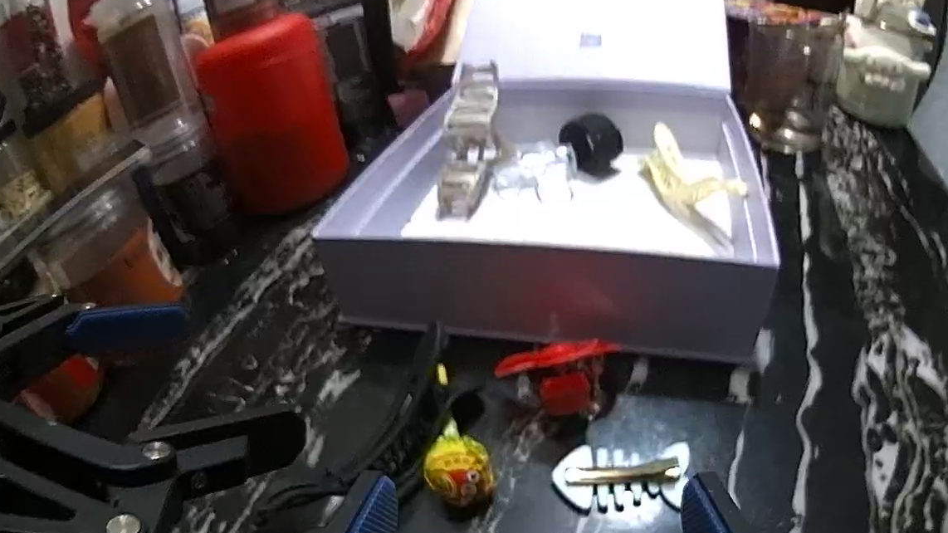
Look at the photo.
**how wide the yellow-wrapped lollipop located at (459,473) is? No need to be exact.**
Approximately 30 mm.

**Which is more close to camera, the box located at (598,9) or the yellow-wrapped lollipop located at (459,473)?**
That's the yellow-wrapped lollipop.

